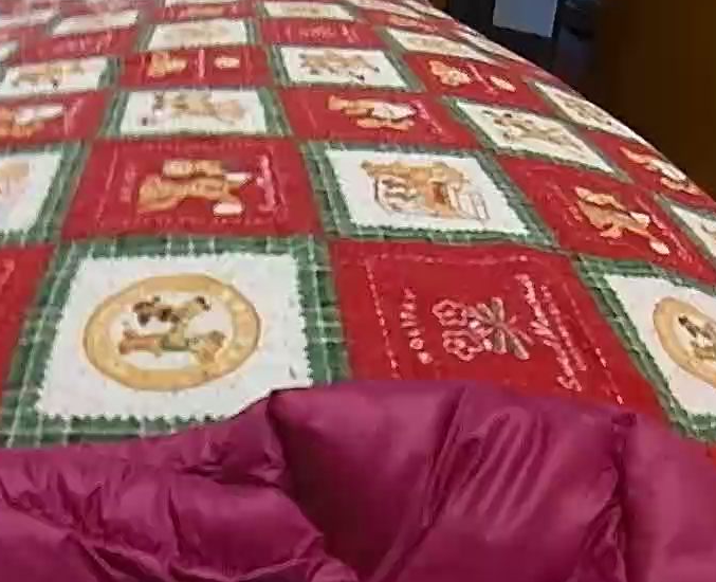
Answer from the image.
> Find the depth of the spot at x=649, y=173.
Roughly 0.383 m from the viewpoint.
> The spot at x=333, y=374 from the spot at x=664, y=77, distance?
2.372 m or so.
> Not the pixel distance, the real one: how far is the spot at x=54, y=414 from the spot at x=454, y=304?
They're about 0.129 m apart.
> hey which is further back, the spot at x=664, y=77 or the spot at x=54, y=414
The spot at x=664, y=77, I'd say.
